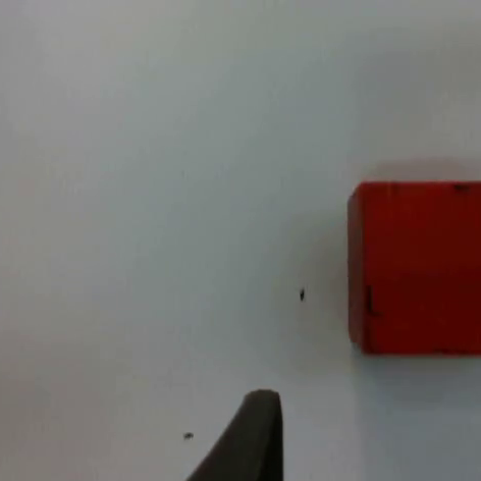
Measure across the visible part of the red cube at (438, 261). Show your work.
Actual size ≈ 5.0 cm
Opposite edges: (438, 181), (438, 355)
Size in pixels = 355 - 181 = 174 px
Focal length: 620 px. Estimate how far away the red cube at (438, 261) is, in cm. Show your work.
Distance = focal length × actual size / size in pixels = 620 × 5.0 / 174 = 17.8 cm
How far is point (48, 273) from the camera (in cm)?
22.4
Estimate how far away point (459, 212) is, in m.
0.178
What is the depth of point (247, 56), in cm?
22.7
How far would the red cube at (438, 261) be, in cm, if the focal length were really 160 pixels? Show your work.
Distance = focal length × actual size / size in pixels = 160 × 5.0 / 174 = 4.6 cm
